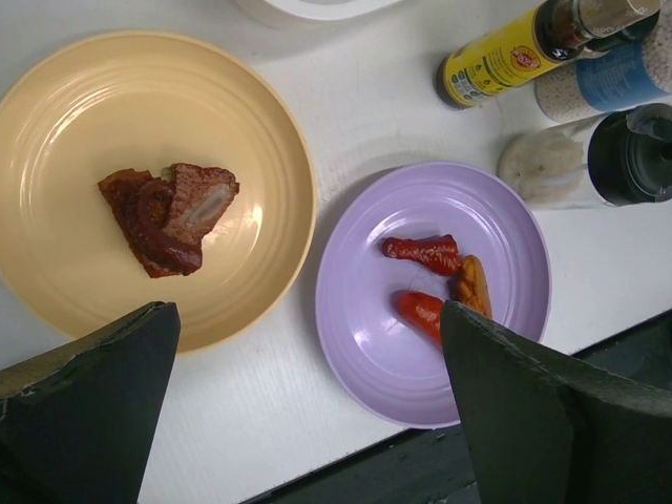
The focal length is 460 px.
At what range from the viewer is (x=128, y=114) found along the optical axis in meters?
0.284

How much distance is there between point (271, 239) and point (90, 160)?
4.94 inches

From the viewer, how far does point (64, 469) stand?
0.261 feet

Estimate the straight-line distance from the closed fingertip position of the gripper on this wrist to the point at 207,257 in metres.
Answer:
0.175

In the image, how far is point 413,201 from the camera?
1.146 ft

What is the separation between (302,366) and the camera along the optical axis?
1.109 ft

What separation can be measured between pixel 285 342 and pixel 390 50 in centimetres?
23.2

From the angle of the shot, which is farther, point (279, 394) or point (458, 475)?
point (458, 475)

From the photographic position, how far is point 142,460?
0.383 ft

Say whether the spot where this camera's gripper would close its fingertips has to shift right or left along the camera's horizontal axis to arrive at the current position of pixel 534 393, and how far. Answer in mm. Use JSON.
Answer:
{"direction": "right", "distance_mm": 47}

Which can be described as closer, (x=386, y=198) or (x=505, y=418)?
(x=505, y=418)

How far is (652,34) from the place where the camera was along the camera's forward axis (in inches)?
11.65

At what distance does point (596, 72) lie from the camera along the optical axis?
33.6 cm

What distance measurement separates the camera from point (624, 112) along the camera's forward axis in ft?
0.945

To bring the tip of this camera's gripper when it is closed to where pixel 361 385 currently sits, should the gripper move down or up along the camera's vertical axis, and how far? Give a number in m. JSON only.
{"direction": "down", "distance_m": 0.078}

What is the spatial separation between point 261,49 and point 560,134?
21.9cm

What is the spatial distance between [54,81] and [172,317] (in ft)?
0.657

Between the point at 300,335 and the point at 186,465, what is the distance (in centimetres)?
12.2

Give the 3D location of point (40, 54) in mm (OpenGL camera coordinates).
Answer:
(-183, 122, -271)

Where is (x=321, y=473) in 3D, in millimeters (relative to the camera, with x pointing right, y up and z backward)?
(-11, -173, -353)

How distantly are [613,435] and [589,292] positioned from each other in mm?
408

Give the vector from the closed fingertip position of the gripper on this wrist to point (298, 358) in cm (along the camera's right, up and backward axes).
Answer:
(-1.8, -5.9, -18.8)

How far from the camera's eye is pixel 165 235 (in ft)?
0.849

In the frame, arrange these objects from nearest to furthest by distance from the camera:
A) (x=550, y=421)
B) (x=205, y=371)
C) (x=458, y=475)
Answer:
(x=550, y=421) → (x=205, y=371) → (x=458, y=475)

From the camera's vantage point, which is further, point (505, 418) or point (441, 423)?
point (441, 423)

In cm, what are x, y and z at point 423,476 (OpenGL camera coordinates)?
(7.2, -18.6, -37.9)

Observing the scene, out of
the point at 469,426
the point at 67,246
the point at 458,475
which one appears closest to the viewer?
the point at 469,426
